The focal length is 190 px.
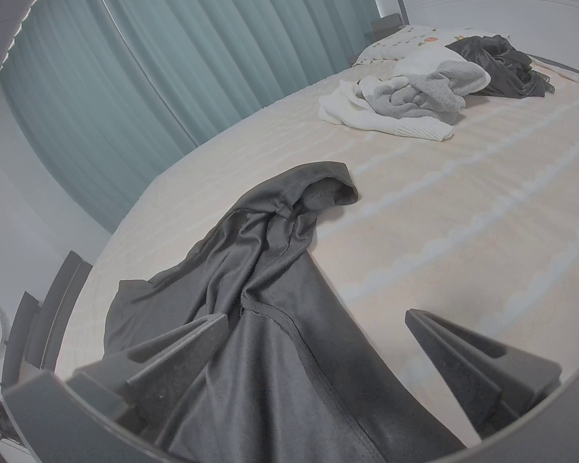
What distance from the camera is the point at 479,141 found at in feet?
0.567

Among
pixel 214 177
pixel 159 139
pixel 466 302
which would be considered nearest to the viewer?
pixel 466 302

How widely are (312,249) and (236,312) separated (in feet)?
0.335

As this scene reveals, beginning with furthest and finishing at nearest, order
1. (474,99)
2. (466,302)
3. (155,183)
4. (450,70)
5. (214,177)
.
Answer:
1. (155,183)
2. (214,177)
3. (474,99)
4. (450,70)
5. (466,302)

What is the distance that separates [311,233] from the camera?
0.689 ft

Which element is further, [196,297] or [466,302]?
[196,297]

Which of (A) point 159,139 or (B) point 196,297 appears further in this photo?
(A) point 159,139

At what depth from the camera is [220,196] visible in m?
0.410

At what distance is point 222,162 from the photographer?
0.589 metres

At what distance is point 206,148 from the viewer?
3.087ft

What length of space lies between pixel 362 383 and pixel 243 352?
0.106 meters

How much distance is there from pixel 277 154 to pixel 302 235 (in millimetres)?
279

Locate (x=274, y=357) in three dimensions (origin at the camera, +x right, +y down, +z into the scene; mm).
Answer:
(-14, 102, 144)

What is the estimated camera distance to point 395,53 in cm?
53.4

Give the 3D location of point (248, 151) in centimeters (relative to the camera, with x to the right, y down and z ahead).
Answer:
(-12.0, -22.6, 52.7)

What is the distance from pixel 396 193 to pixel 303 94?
85.5 cm

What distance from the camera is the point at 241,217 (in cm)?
24.4

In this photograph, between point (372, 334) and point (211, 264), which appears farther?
point (211, 264)

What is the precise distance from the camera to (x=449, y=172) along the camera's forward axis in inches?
6.84

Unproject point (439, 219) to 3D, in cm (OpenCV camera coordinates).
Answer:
(14.0, -1.0, 15.2)

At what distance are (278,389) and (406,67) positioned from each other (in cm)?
53.2

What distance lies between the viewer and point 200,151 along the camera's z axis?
96.5cm

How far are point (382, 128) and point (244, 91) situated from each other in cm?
133.5
